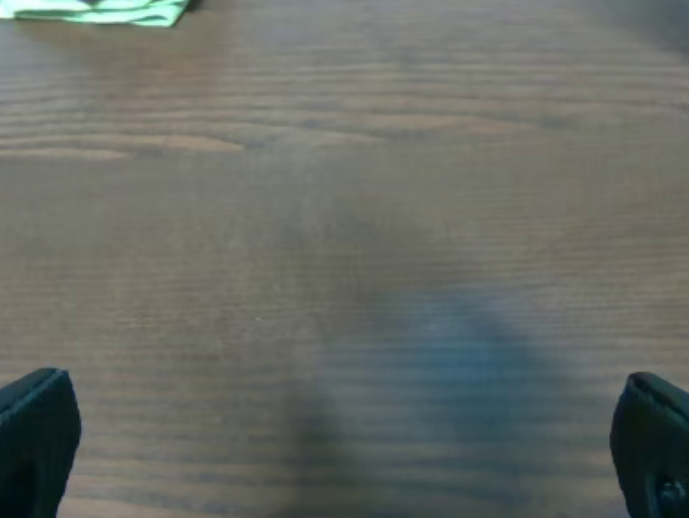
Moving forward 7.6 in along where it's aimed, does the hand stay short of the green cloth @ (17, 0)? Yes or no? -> Yes
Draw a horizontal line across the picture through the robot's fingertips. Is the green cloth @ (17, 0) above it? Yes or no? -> Yes
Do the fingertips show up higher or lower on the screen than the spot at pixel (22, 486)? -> Higher
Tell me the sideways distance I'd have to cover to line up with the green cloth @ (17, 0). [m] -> 0.22 to the left
